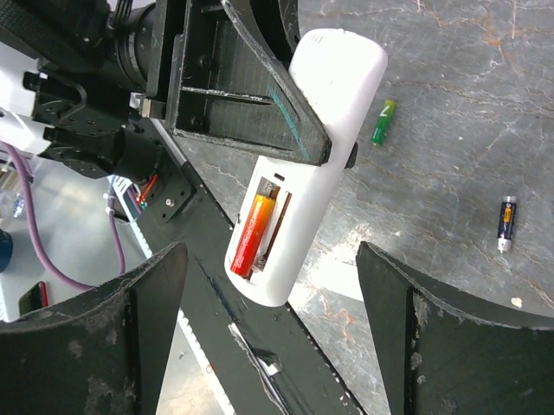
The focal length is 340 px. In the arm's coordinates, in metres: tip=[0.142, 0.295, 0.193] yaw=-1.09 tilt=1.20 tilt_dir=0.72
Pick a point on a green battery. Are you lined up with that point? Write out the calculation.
Green battery: at (385, 116)
Going straight down, the gripper lands at: (291, 253)
Error right in the image ~ 0.024 m
Error up in the image ~ 0.141 m
Image right, in the arm's axes = (cos(yaw), sin(yaw)) = (cos(-1.09), sin(-1.09)) = (0.462, -0.887)
Image up, in the arm's axes = (-sin(yaw), cos(yaw)) = (0.887, 0.462)
Move = error right * image right + error up * image up = 0.024 * (0.462, -0.887) + 0.141 * (0.887, 0.462) = (0.136, 0.044) m
Goal = tip + move = (0.142, 0.295) + (0.136, 0.044) = (0.278, 0.339) m
Distance to move = sqrt(0.136**2 + 0.044**2) = 0.143 m
Lined up (within 0.02 m)? 0.143 >= 0.02, so no
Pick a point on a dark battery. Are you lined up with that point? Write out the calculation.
Dark battery: at (508, 207)
Going straight down, the gripper lands at: (291, 253)
Error right in the image ~ 0.107 m
Error up in the image ~ 0.042 m
Image right, in the arm's axes = (cos(yaw), sin(yaw)) = (cos(-1.09), sin(-1.09)) = (0.462, -0.887)
Image up, in the arm's axes = (-sin(yaw), cos(yaw)) = (0.887, 0.462)
Move = error right * image right + error up * image up = 0.107 * (0.462, -0.887) + 0.042 * (0.887, 0.462) = (0.087, -0.076) m
Goal = tip + move = (0.142, 0.295) + (0.087, -0.076) = (0.229, 0.219) m
Distance to move = sqrt(0.087**2 + (-0.076)**2) = 0.116 m
Lined up (within 0.02 m)? 0.116 >= 0.02, so no
